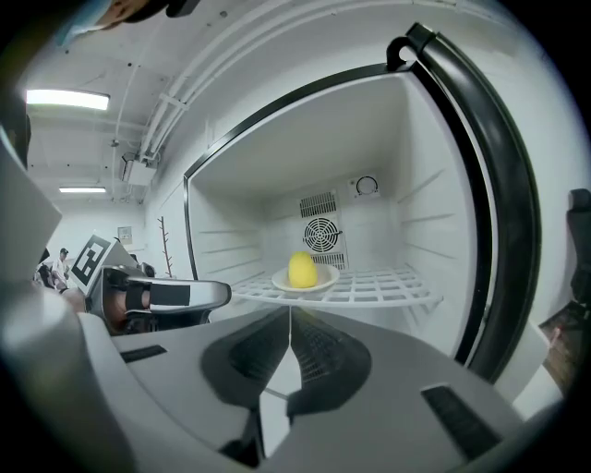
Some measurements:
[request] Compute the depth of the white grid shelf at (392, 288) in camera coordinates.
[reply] 15.8 cm
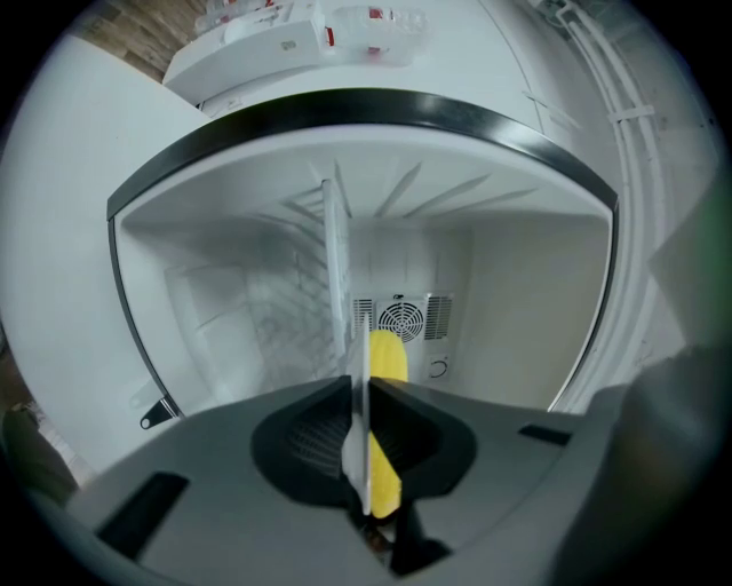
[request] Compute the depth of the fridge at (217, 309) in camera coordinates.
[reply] 18.1 cm
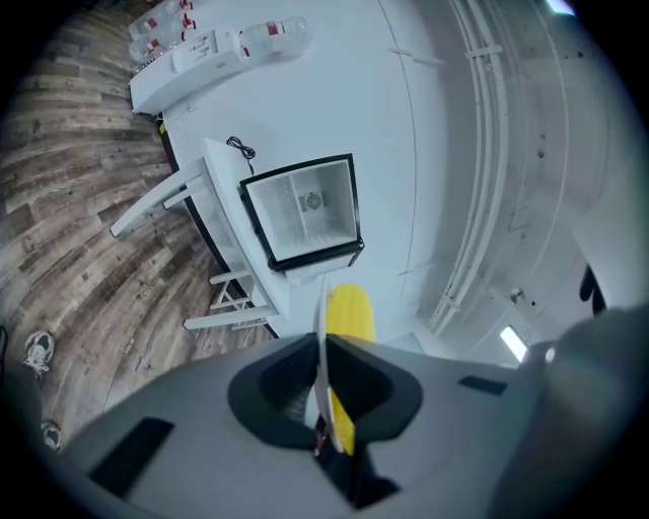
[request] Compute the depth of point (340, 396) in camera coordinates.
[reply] 8.7 cm
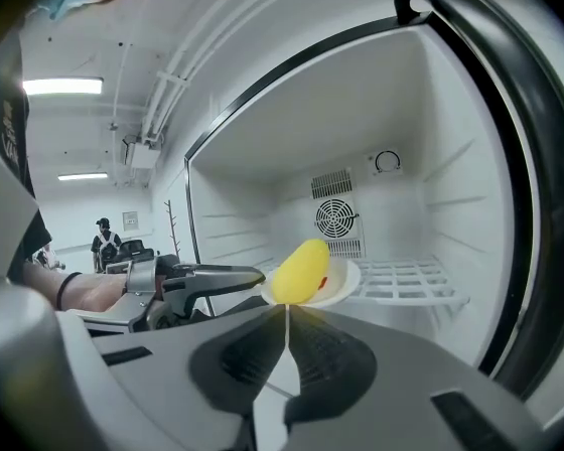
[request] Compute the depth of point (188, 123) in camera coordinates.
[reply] 169.0 cm
